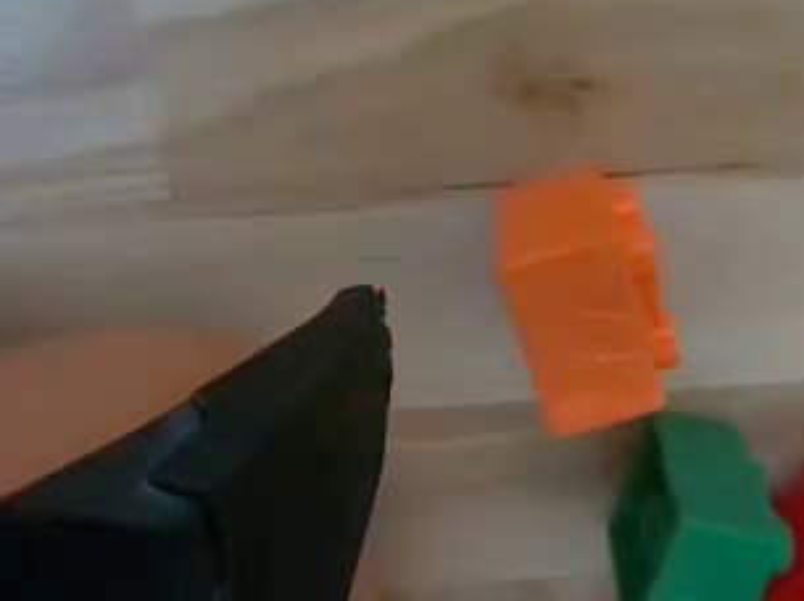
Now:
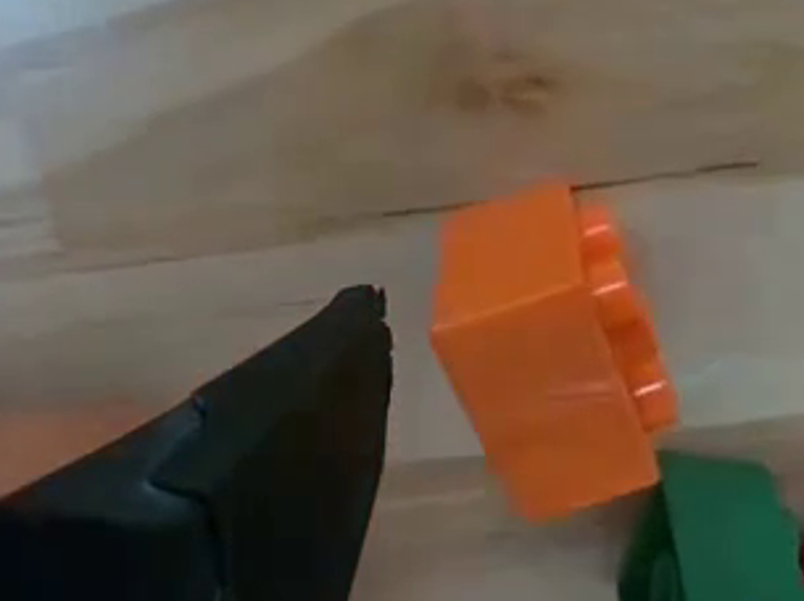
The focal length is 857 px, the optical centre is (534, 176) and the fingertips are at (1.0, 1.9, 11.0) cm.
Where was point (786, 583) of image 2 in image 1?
[759, 518]
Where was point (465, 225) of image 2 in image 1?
[515, 198]
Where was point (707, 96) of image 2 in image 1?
[718, 107]
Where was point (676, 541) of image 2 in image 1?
[666, 478]
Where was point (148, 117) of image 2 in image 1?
[260, 91]
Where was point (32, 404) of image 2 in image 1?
[130, 331]
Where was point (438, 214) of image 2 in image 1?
[492, 189]
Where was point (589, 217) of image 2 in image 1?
[618, 199]
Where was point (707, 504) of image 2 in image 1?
[695, 451]
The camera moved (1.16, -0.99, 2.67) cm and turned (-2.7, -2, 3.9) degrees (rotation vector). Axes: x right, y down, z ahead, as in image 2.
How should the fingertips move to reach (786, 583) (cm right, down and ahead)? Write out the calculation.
In image 1: (759, 518)
Lens distortion: small
Without the rotation = (759, 518) rotated by (2.7, 2, -3.9) degrees = (808, 458)
Disparity in y = 458 - 583 = -125 px
Pixels from centre = 458 - 176 = 282 px
Depth = (focal length * move down - pixels from centre * move ahead) / disparity = (857 * (-0.99) - 282 * 2.67) / (-125) = (-848.43 - 752.94) / (-125) = -1601.37 / (-125) = 12.8 cm
Right of the camera = (x - centre x) * depth / focal length = (786 - 534) * 12.8 / 857 = 3.8 cm
Down from the camera = (y - centre y) * depth / focal length = (583 - 176) * 12.8 / 857 = 6.1 cm
From the fingertips = (right, down, depth) - fingertips = (3.8, 6.1, 12.8) - (1.0, 1.9, 11.0) = (2.8, 4.2, 1.8) cm
Between the fingers? no
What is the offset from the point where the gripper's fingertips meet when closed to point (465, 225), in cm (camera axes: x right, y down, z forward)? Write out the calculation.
In image 1: (515, 198)
Lens distortion: small
Without the rotation = (515, 198) rotated by (2.7, 2, -3.9) degrees = (545, 158)
Disparity in x = 545 - 465 = 80 px
Pixels from centre = 545 - 534 = 11 px
Depth = (focal length * move right - pixels from centre * move ahead) / disparity = (857 * 1.16 - 11 * 2.67) / 80 = (994.12 - 29.37) / 80 = 964.75 / 80 = 12.1 cm
Right of the camera = (x - centre x) * depth / focal length = (465 - 534) * 12.1 / 857 = -1.0 cm
Down from the camera = (y - centre y) * depth / focal length = (225 - 176) * 12.1 / 857 = 0.7 cm
From the fingertips = (right, down, depth) - fingertips = (-1.0, 0.7, 12.1) - (1.0, 1.9, 11.0) = (-2.0, -1.2, 1.1) cm
Between the fingers? maybe
